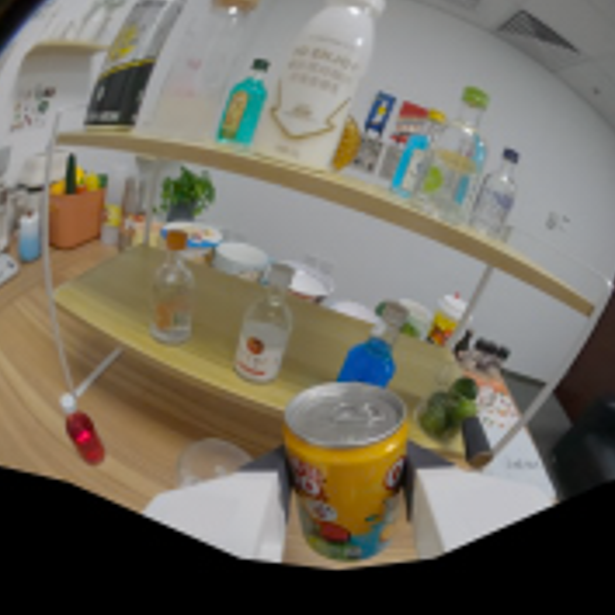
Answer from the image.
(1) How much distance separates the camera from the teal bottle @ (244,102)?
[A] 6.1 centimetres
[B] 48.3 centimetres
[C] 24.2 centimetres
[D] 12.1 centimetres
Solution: [C]
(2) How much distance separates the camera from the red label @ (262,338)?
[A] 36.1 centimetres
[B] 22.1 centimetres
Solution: [B]
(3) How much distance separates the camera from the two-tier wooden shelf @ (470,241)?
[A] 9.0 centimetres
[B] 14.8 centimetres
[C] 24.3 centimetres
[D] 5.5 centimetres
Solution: [B]
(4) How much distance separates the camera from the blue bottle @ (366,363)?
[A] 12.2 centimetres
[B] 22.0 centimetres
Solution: [B]
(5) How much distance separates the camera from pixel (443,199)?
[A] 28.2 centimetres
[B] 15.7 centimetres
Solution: [B]
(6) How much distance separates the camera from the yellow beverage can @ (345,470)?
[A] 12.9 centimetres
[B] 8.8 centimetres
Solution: [B]
